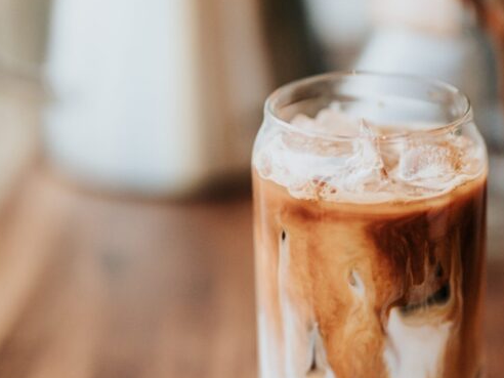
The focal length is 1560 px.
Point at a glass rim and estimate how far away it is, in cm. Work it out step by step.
Position in the image: (376, 74)
Edge pixels: (265, 102), (470, 107)
Size in pixels = sqrt((470 - 265)**2 + (107 - 102)**2) = 205 px
Actual size ~ 6.7 cm
Depth = focal length * actual size / size in pixels = 1560 * 6.7 / 205 = 51.0 cm
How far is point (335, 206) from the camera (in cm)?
47.9
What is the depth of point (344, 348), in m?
0.498
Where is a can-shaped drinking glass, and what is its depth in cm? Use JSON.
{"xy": [372, 288], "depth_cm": 48.9}
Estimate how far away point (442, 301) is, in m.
0.497
